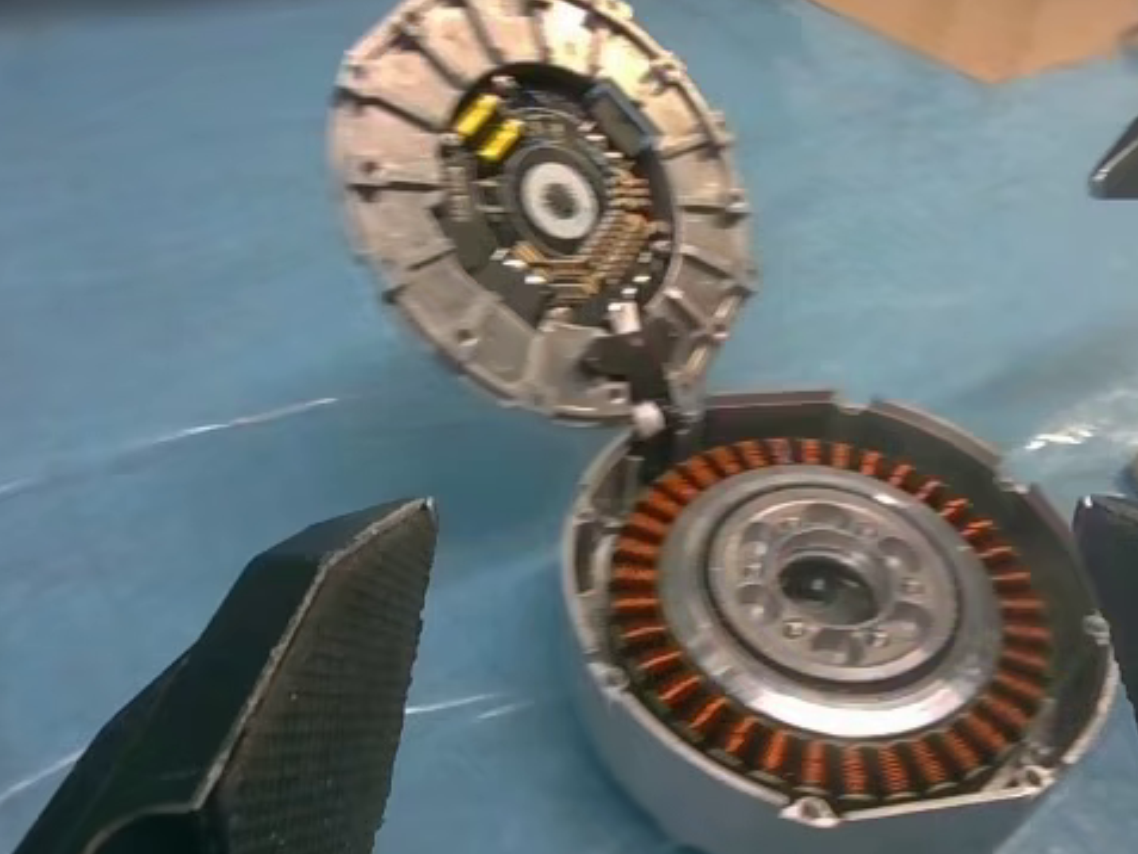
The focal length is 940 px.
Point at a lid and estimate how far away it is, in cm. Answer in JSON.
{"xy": [545, 199], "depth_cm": 18.0}
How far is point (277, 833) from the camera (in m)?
0.065
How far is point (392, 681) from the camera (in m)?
0.090
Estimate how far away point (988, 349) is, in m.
0.264
